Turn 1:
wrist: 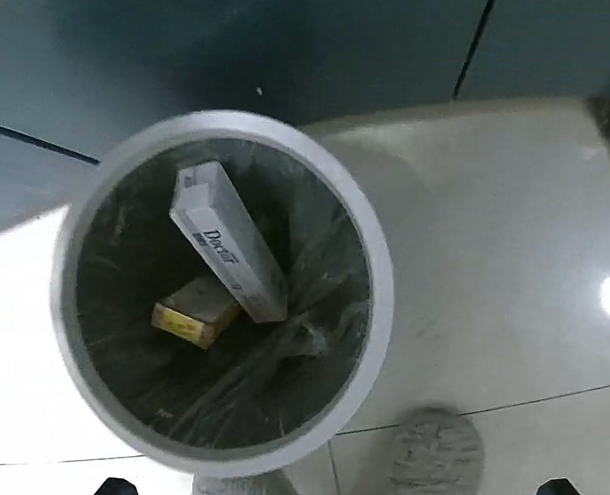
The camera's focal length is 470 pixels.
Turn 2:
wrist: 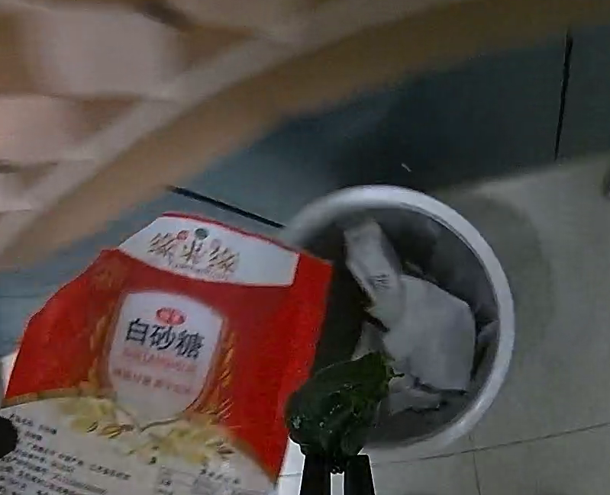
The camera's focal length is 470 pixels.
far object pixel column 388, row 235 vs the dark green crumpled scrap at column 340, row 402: pixel column 388, row 235
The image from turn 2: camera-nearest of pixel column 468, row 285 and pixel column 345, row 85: pixel column 345, row 85
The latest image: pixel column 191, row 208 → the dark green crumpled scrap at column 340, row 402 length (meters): 0.411
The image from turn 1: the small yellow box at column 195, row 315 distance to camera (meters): 0.421
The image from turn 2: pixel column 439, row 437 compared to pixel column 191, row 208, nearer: pixel column 439, row 437
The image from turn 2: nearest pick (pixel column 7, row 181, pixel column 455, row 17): pixel column 455, row 17
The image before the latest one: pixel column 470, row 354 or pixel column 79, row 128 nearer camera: pixel column 79, row 128
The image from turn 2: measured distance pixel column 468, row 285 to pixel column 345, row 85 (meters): 0.267
